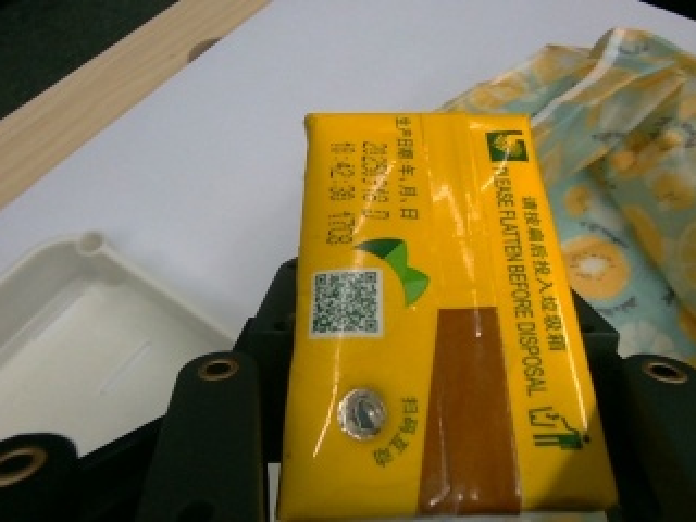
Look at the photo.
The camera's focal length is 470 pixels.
Quick one: depth of the spot at pixel [216, 412]? roughly 2.5 inches
What's nearer the camera in this picture, the spot at pixel [249, 423] or the spot at pixel [148, 346]? the spot at pixel [249, 423]
What depth would a depth sensor at the camera report for the spot at pixel [616, 233]? roughly 12.2 inches
Do you think the spot at pixel [542, 362] or the spot at pixel [416, 98] is closer to the camera? the spot at pixel [542, 362]
What's the z-distance of the spot at pixel [327, 196] from the camera? roughly 3.3 inches
what's the real distance the spot at pixel [542, 362] to the spot at pixel [416, 98] roughly 13.3 inches
